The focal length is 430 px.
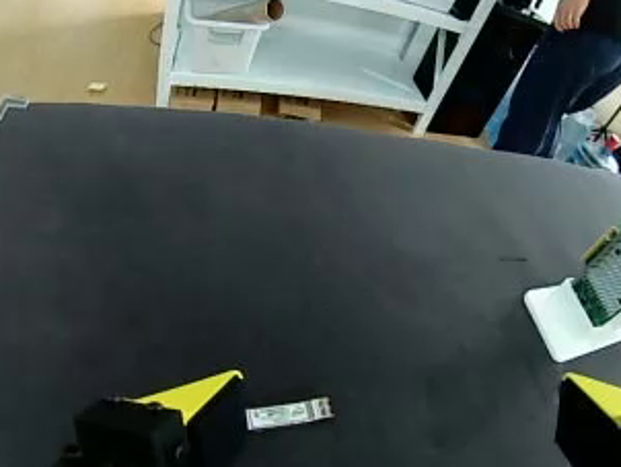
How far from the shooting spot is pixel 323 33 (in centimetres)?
190.6

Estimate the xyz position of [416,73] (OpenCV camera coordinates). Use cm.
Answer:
(49.2, -78.0, 194.9)

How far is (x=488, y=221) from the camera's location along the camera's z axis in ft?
1.456

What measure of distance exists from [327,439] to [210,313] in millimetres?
115

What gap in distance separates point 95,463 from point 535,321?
1.294 feet

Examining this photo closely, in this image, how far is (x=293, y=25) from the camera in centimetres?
183.6

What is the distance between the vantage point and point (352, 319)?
32.3 centimetres

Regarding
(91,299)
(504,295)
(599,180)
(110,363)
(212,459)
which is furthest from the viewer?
(599,180)

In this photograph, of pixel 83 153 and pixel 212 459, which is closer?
pixel 212 459

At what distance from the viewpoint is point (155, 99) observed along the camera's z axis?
1.573 m

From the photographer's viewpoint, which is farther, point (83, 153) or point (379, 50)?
point (379, 50)

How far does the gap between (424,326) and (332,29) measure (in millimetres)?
1857

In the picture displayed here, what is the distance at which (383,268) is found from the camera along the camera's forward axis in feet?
1.196

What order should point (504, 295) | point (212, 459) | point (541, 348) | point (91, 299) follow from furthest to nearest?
point (504, 295) → point (541, 348) → point (91, 299) → point (212, 459)

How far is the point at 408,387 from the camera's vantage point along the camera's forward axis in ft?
0.964

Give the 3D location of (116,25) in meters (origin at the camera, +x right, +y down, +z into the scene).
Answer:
(-1.038, -1.013, 1.863)

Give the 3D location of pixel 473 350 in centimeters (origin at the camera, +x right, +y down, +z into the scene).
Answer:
(13.1, 9.8, 32.9)

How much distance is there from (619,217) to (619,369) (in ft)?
0.997

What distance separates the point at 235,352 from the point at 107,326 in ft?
0.294

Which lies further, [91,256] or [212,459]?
[91,256]

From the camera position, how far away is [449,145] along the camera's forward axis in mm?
517

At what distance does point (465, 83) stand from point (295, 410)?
1857 millimetres

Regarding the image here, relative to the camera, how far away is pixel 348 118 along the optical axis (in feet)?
5.943
